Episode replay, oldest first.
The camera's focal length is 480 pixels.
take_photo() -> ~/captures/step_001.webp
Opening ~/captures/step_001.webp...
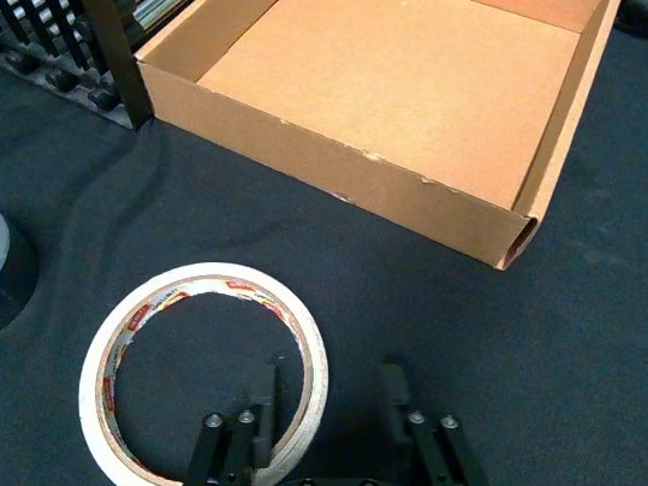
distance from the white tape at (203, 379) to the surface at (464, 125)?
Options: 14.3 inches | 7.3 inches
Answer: 7.3 inches
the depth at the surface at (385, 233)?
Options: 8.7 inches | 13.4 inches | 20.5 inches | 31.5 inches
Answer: 8.7 inches
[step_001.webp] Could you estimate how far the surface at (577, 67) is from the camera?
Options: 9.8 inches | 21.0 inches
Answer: 9.8 inches
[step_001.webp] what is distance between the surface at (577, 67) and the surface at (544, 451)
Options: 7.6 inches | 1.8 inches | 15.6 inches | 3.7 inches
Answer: 7.6 inches
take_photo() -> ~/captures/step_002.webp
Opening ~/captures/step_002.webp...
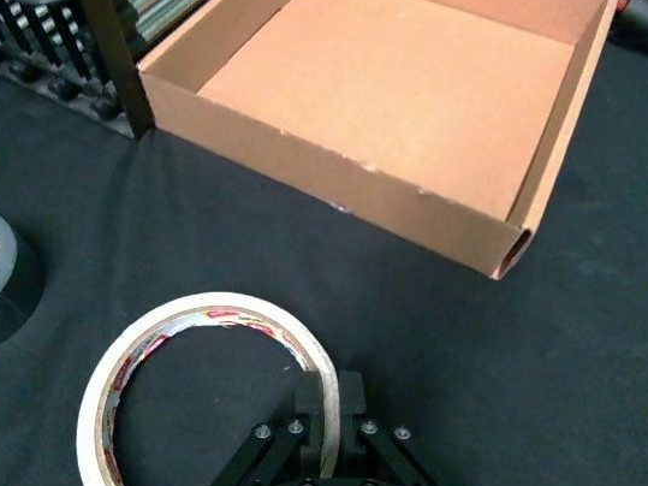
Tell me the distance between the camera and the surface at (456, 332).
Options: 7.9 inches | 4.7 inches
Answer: 7.9 inches
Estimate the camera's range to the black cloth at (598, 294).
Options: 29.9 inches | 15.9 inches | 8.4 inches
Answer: 8.4 inches
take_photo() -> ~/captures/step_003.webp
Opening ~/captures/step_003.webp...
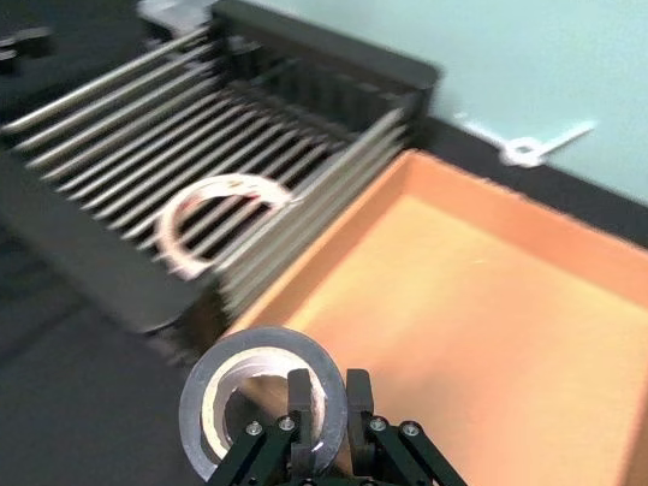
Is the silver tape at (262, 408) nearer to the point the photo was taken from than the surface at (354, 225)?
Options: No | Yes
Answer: Yes
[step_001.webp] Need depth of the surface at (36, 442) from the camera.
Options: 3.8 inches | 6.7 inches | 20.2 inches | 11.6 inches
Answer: 6.7 inches
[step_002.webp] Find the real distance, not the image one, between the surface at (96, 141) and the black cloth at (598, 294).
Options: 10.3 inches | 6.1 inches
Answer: 10.3 inches
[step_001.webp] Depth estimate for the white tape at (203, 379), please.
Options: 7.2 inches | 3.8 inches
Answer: 7.2 inches
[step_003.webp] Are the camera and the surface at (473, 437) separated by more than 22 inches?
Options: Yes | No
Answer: No
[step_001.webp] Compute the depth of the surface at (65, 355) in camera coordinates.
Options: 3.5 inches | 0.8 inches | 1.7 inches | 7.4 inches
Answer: 7.4 inches
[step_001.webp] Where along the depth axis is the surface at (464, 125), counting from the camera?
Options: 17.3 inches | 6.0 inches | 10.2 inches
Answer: 10.2 inches
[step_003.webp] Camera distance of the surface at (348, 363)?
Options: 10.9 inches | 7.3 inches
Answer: 10.9 inches
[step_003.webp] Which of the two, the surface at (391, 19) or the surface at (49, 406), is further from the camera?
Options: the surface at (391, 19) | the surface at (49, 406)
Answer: the surface at (391, 19)
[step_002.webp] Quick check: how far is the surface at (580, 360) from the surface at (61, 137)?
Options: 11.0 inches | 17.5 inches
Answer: 11.0 inches
